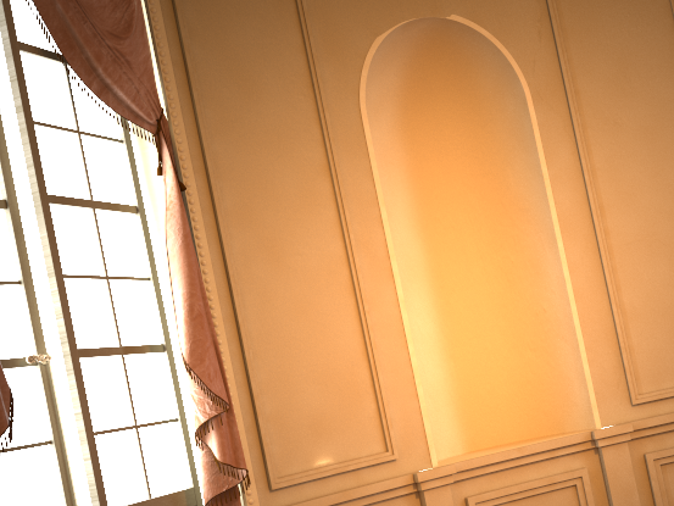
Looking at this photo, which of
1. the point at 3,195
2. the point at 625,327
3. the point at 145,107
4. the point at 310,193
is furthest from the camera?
the point at 625,327

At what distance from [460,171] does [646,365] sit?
58.3 inches

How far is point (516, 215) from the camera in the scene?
19.2 feet

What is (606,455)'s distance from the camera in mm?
5386

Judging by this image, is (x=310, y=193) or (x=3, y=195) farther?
(x=310, y=193)

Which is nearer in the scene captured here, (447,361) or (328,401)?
(328,401)

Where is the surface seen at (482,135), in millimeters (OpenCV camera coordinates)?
(801, -644, 5986)

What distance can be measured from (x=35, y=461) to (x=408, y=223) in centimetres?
245

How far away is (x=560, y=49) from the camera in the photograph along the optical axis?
5.75 m

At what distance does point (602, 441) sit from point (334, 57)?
2.35 metres

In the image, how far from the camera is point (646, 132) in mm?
5710

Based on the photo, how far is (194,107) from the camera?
4.96 m

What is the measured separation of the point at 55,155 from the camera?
4.56 metres

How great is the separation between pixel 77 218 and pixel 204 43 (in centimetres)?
106

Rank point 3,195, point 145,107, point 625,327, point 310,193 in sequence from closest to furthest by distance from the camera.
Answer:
point 3,195
point 145,107
point 310,193
point 625,327

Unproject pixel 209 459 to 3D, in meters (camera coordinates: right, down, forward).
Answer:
(-0.54, 0.87, 4.61)

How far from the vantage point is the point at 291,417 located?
16.0ft

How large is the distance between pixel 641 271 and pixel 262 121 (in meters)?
2.11

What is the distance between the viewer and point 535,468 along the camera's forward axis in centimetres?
536

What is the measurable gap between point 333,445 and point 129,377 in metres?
0.98

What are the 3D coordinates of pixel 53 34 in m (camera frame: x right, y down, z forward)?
(-1.12, -0.86, 4.59)

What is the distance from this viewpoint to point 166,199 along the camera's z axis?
4765 millimetres

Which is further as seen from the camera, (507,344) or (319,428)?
(507,344)
